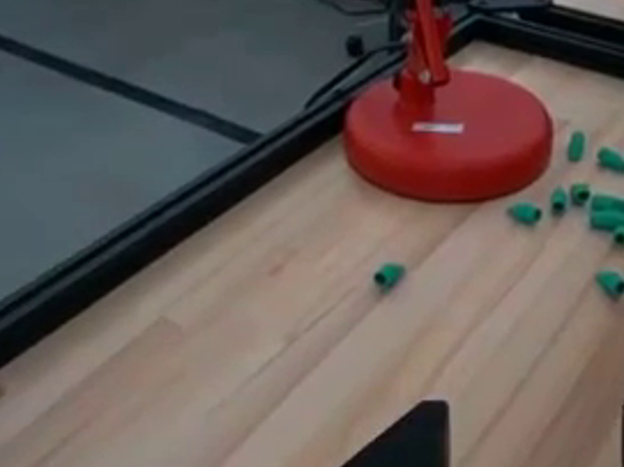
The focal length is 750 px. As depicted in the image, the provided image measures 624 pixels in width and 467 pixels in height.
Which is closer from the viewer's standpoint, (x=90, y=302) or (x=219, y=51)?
(x=90, y=302)

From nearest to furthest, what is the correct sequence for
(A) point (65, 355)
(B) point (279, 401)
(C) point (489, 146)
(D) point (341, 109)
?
(B) point (279, 401)
(A) point (65, 355)
(C) point (489, 146)
(D) point (341, 109)

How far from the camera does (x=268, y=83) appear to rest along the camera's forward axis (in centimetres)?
251.9

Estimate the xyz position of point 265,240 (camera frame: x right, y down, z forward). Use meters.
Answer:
(-0.026, 0.005, 0.476)

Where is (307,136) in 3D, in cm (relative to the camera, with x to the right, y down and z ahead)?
(-0.1, -6.7, 55.0)

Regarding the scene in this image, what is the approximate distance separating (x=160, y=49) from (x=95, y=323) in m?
2.47

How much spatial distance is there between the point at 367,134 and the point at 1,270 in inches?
60.45

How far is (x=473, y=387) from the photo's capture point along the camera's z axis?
0.36 metres

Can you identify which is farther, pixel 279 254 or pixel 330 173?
pixel 330 173

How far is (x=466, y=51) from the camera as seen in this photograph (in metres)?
0.67

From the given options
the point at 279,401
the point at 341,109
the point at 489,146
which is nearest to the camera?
the point at 279,401

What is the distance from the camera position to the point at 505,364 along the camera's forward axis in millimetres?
371

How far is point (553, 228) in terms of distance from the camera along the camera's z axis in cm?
45.8

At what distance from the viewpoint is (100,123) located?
94.07 inches

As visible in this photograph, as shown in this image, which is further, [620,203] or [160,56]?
[160,56]

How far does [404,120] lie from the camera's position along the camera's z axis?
20.68 inches

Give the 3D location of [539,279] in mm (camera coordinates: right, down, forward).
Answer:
(132, 26, 421)

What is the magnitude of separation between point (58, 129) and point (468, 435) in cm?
221.5

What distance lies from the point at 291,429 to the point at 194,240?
164 millimetres

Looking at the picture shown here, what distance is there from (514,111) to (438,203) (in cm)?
9.7

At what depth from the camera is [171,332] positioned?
41.7 centimetres

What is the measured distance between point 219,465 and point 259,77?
2308 millimetres

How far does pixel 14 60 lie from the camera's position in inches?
108.95
